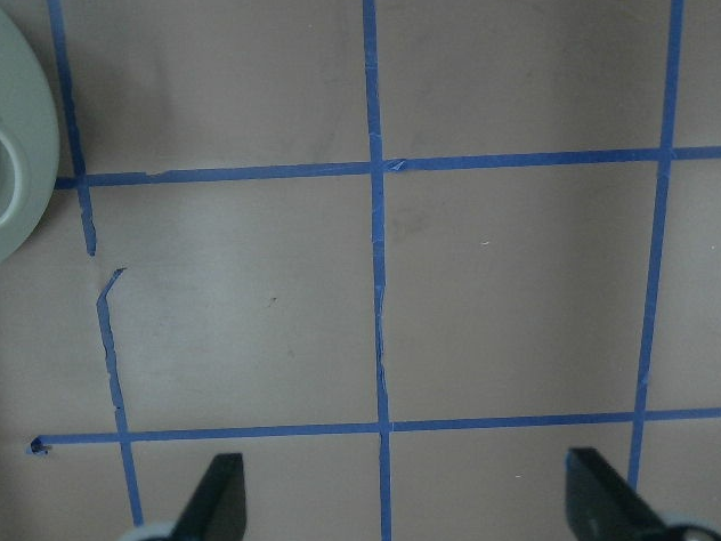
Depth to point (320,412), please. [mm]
493 millimeters.
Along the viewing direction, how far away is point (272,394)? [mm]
488 millimeters.
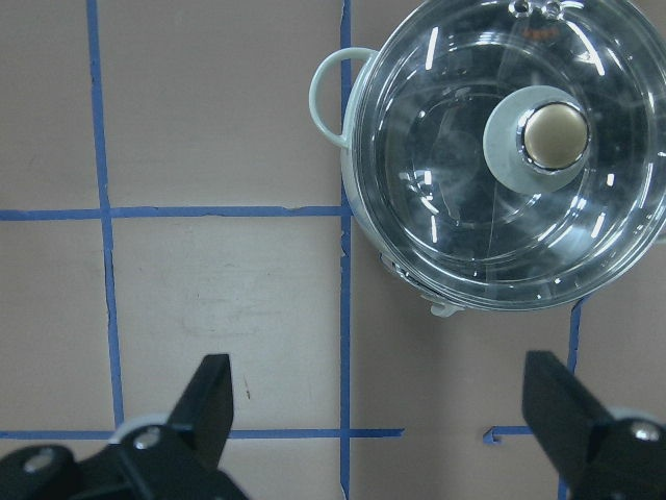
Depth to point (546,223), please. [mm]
417 millimeters.
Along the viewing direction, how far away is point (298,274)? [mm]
498 millimeters.
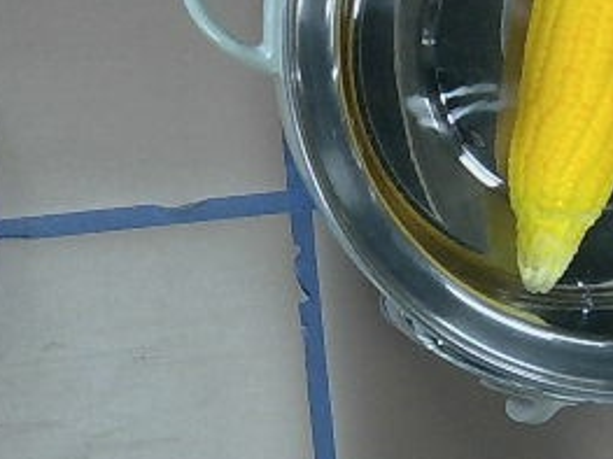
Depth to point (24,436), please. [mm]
503 millimeters.
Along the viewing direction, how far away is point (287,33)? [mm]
345 millimeters.
